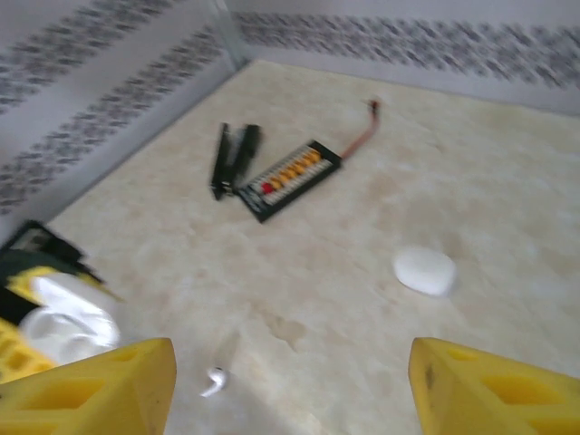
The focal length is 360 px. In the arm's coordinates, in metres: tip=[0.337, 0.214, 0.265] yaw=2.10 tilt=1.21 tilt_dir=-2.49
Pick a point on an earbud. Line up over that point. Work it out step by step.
Earbud: at (215, 381)
Where the gripper would land: below the image
Offset right in the image: about -0.160 m
Offset up in the image: about 0.088 m
Image right, in the arm's axes = (cos(yaw), sin(yaw)) = (cos(2.10), sin(2.10)) = (-0.505, 0.863)
Image up, in the arm's axes = (-sin(yaw), cos(yaw)) = (-0.863, -0.505)
Move = offset right * image right + offset up * image up = -0.160 * (-0.505, 0.863) + 0.088 * (-0.863, -0.505) = (0.005, -0.183) m
Goal = tip + move = (0.337, 0.214) + (0.005, -0.183) = (0.342, 0.031) m
Length of the move = sqrt(0.005^2 + (-0.183)^2) = 0.183 m
Lined up before moving (within 0.02 m)? 0.183 >= 0.02, so no
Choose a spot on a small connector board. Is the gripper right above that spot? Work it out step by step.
Small connector board: at (290, 177)
Where the gripper would land: below the image
Offset right in the image: about -0.069 m
Offset up in the image: about 0.346 m
Image right, in the arm's axes = (cos(yaw), sin(yaw)) = (cos(2.10), sin(2.10)) = (-0.505, 0.863)
Image up, in the arm's axes = (-sin(yaw), cos(yaw)) = (-0.863, -0.505)
Move = offset right * image right + offset up * image up = -0.069 * (-0.505, 0.863) + 0.346 * (-0.863, -0.505) = (-0.264, -0.234) m
Goal = tip + move = (0.337, 0.214) + (-0.264, -0.234) = (0.073, -0.020) m
Length of the move = sqrt((-0.264)^2 + (-0.234)^2) = 0.353 m
Lined up (within 0.02 m)? 0.353 >= 0.02, so no
